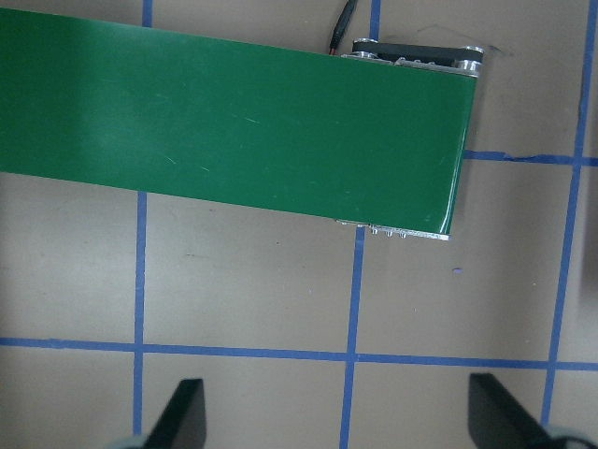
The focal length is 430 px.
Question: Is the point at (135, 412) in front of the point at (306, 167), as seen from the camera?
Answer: no

